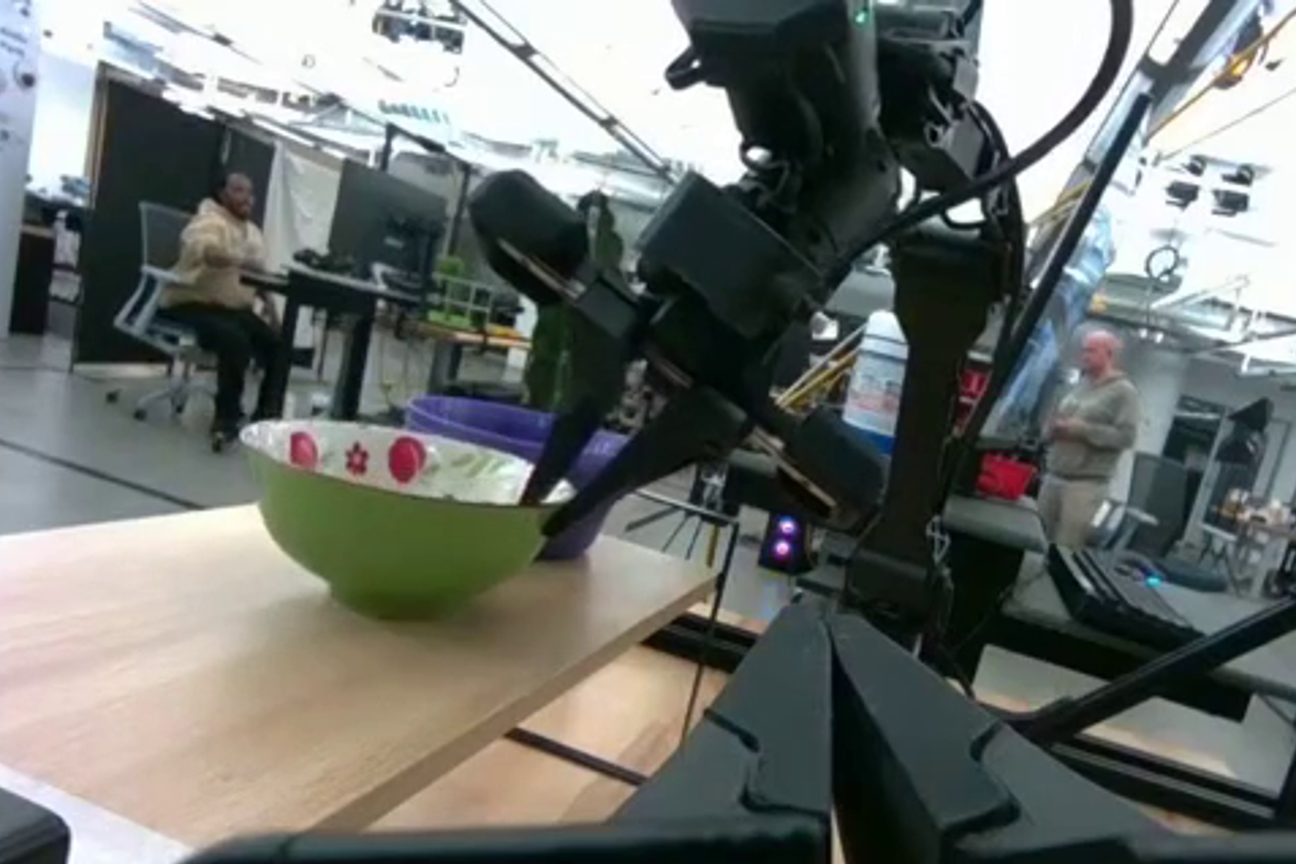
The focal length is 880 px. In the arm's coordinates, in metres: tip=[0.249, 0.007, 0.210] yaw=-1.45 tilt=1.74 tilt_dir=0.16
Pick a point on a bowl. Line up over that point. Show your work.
Bowl: pixel (387, 504)
Going straight down, the gripper lands: below the image
Offset right in the image ≈ -0.127 m
Offset up in the image ≈ 0.188 m
Image right, in the arm's axes = (cos(yaw), sin(yaw)) = (cos(-1.45), sin(-1.45)) = (0.121, -0.993)
Image up, in the arm's axes = (-sin(yaw), cos(yaw)) = (0.993, 0.121)
Move = offset right · image right + offset up · image up = -0.127 · (0.121, -0.993) + 0.188 · (0.993, 0.121) = (0.171, 0.149) m
Goal = tip + move = (0.249, 0.007) + (0.171, 0.149) = (0.420, 0.156) m
Length of the move = √(0.171² + 0.149²) = 0.227 m
Lined up before the move (within 0.02 m)? 0.227 ≥ 0.02, so no
